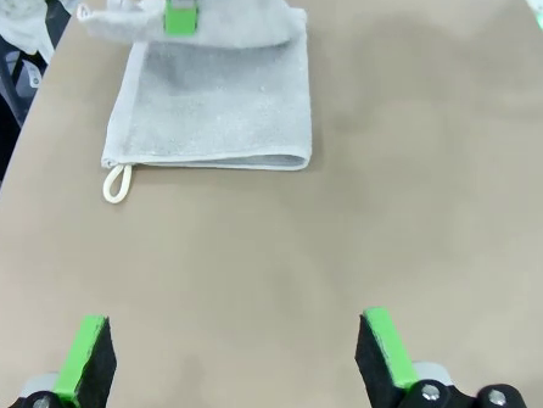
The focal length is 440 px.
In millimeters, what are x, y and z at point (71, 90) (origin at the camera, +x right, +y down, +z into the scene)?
(-196, -112, 395)

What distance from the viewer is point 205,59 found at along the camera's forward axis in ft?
1.363

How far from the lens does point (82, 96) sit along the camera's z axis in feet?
1.283

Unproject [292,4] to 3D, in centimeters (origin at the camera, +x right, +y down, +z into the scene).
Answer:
(2.7, -22.4, 46.4)

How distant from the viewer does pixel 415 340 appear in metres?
0.300

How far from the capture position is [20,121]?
1425 millimetres

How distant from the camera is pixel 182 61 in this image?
1.356 feet

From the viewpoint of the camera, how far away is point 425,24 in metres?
0.461

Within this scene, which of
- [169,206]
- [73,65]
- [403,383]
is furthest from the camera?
[73,65]

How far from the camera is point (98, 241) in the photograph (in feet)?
1.060

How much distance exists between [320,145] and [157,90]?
159 millimetres

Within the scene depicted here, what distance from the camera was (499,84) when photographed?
0.425 meters

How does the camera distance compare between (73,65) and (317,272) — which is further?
(73,65)

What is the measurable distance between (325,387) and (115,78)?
1.097ft

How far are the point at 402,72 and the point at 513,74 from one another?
143 millimetres

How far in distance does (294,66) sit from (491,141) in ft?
0.672

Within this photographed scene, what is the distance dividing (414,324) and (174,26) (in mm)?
280

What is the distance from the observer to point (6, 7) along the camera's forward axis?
106.5cm

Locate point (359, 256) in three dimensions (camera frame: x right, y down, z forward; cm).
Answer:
(6.7, 3.9, 32.9)

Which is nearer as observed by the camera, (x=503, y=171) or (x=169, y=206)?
(x=169, y=206)

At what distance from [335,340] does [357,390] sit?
0.128 feet

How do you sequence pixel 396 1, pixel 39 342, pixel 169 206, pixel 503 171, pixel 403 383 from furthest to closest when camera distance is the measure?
pixel 396 1 > pixel 503 171 > pixel 169 206 > pixel 39 342 > pixel 403 383

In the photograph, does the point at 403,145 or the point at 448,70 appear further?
the point at 448,70
